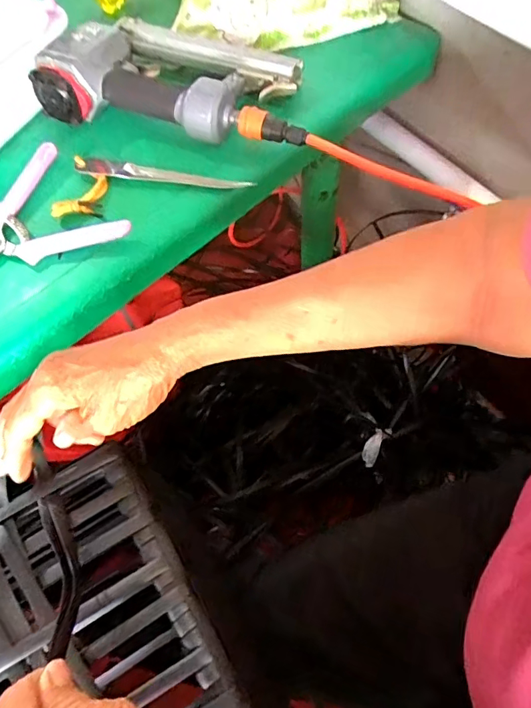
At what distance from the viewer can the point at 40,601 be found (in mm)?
286

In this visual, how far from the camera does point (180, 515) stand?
2.368ft

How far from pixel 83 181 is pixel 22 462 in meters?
0.28

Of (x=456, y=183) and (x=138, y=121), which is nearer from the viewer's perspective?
(x=138, y=121)

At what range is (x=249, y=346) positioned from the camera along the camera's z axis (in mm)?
301

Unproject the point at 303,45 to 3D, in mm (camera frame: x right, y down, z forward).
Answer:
(42, -342, 521)

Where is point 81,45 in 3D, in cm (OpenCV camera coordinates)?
(-18.1, -30.3, 46.0)

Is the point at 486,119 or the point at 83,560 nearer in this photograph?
the point at 83,560

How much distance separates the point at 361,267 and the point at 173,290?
594mm

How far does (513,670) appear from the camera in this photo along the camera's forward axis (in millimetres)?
302

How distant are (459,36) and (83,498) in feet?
1.84

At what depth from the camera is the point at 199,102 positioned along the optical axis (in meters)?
0.44

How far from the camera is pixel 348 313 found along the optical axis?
294mm

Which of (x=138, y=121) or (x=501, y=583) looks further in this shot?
(x=138, y=121)

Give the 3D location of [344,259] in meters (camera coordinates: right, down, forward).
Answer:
(0.052, -0.061, 0.306)

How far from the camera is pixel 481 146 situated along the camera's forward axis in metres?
0.60

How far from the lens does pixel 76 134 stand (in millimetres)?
478

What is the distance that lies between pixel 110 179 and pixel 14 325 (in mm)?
164

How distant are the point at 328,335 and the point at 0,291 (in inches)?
11.33

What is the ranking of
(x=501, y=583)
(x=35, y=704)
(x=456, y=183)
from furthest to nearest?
1. (x=456, y=183)
2. (x=501, y=583)
3. (x=35, y=704)

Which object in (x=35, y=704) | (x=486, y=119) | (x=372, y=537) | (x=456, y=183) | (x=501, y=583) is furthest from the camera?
(x=456, y=183)

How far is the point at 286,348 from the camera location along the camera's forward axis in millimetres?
306

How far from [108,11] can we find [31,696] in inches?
27.21
